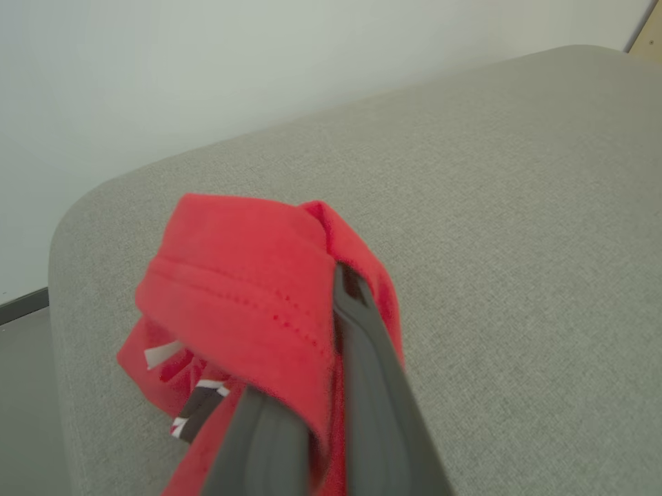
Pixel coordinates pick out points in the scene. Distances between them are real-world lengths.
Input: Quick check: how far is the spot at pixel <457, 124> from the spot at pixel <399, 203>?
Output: 0.138 meters.
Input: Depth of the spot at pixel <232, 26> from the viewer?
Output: 0.507 meters.
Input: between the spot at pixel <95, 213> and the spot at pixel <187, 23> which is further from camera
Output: The spot at pixel <187, 23>.
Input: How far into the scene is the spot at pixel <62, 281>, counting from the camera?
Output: 0.242 meters.
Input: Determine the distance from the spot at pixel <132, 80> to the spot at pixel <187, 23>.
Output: 0.112 meters.
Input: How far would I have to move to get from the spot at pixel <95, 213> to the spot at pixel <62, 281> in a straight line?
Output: 0.073 meters.
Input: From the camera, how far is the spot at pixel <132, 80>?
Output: 0.487 meters.
